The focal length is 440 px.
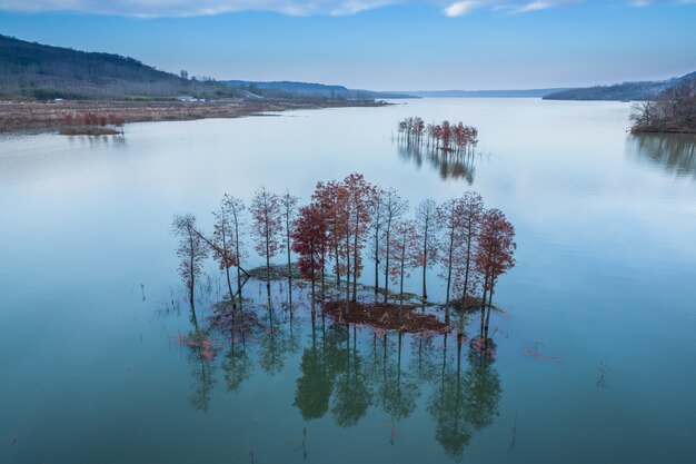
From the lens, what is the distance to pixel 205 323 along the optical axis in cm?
3162

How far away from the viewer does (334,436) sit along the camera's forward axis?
22078mm

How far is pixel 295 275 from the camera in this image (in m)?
38.9

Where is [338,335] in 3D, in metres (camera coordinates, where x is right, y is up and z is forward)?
(-0.66, -7.20, 30.78)

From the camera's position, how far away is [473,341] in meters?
29.4

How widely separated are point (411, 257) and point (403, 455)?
50.6 ft

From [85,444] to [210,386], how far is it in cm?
658

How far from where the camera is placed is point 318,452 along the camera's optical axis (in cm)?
2100

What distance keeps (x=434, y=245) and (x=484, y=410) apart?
1416 centimetres

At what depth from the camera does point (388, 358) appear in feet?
92.8

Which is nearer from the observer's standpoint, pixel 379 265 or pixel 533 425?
pixel 533 425

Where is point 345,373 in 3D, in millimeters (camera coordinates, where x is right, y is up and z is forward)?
(-173, -8794, 27516)

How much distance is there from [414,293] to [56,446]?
24946 mm

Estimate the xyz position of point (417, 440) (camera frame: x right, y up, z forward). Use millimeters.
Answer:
(3451, -10324, 21938)

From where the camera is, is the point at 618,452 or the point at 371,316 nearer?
the point at 618,452

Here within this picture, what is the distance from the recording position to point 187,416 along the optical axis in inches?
905

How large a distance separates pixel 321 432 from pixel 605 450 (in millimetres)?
13634

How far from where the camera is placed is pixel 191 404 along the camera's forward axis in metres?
24.0

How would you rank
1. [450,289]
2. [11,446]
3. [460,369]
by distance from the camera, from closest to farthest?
[11,446] → [460,369] → [450,289]

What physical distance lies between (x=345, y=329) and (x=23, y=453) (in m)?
18.6

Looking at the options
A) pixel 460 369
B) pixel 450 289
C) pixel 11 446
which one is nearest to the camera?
pixel 11 446

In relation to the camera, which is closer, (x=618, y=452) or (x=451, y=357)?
(x=618, y=452)

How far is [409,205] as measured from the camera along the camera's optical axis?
60219 millimetres
